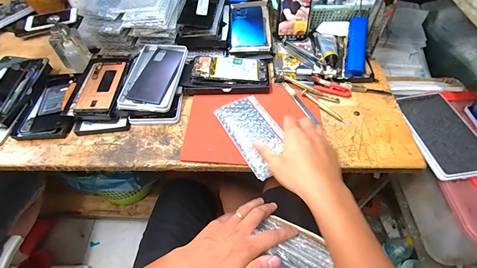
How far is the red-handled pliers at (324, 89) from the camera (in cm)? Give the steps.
Edges: (293, 79), (351, 93)
True size parallel to the image plane ≈ 12.3 cm
Size in pixels = √((351 - 293)² + (93 - 79)²) = 60 px
Focal length ≈ 270 px
Depth = focal length × true size / size in pixels = 270 × 12.3 / 60 = 55.4 cm
